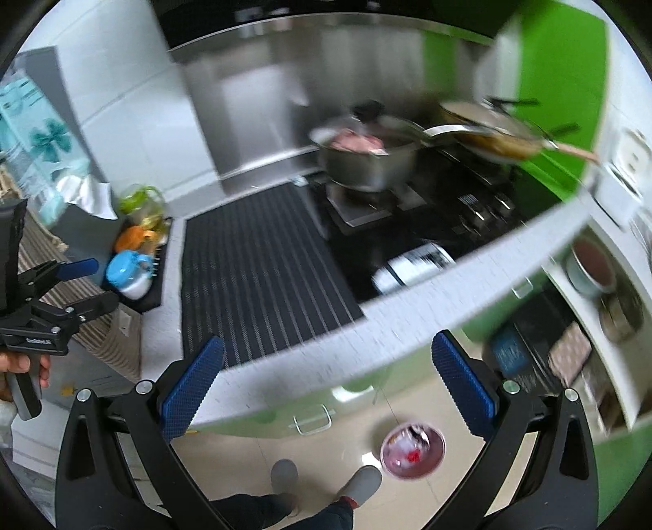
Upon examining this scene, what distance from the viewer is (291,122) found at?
22.17 inches

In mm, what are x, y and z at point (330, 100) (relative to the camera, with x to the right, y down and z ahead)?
(14, -422, 550)

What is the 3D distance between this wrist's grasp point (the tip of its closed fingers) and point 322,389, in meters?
0.225

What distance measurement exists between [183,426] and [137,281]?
0.491 metres

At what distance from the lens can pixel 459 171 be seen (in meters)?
0.591

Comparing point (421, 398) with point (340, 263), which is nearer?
point (340, 263)

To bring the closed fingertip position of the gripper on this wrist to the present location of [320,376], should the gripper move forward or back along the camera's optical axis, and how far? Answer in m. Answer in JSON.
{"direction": "forward", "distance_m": 0.189}

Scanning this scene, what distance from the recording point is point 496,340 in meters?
0.846

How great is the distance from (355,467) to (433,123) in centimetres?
131.4

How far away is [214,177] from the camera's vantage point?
592mm

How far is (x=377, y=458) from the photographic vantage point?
0.779 metres

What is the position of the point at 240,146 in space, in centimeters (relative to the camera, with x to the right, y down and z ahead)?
(-21.4, -29.5, 55.9)

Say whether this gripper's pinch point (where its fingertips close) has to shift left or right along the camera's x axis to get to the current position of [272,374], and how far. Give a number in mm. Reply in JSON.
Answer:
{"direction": "left", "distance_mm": 76}

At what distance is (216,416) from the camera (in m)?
0.286

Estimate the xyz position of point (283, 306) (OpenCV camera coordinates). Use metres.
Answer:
(-0.068, 0.067, 0.395)

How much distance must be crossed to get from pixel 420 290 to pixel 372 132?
35.3 centimetres

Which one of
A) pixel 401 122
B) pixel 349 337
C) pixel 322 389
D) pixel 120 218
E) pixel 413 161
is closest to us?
pixel 322 389

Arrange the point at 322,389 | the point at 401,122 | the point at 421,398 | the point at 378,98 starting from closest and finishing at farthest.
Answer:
1. the point at 322,389
2. the point at 401,122
3. the point at 378,98
4. the point at 421,398

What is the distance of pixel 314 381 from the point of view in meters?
0.315

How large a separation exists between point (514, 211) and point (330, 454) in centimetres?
106.4

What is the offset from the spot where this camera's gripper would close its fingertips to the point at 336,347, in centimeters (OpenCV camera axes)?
(1.5, 8.1, 21.4)

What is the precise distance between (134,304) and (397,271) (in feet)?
1.774

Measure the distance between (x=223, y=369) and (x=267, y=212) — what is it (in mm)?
359

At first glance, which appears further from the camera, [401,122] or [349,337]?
[401,122]

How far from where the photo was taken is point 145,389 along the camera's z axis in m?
0.061

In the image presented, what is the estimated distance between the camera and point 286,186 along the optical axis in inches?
24.46

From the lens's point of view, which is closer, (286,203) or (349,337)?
(349,337)
